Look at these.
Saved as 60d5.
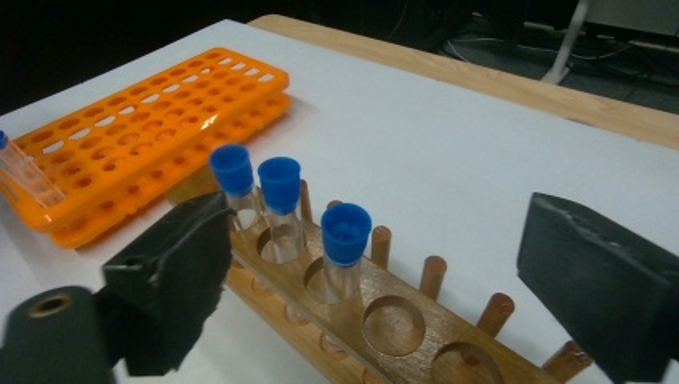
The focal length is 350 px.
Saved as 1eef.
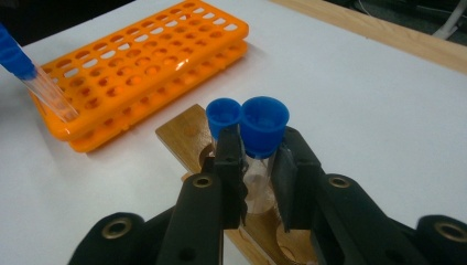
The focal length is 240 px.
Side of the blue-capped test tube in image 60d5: left.
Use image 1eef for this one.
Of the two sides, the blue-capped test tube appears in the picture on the left.
